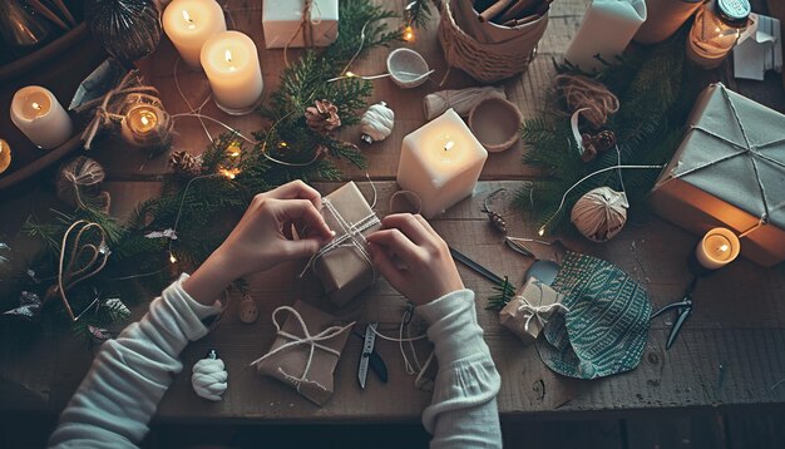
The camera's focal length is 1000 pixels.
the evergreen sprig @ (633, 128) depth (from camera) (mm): 1047
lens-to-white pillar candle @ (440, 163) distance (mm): 964
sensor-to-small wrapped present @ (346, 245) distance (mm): 953
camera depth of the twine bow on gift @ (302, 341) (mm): 947
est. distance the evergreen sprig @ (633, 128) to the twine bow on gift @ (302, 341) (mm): 409
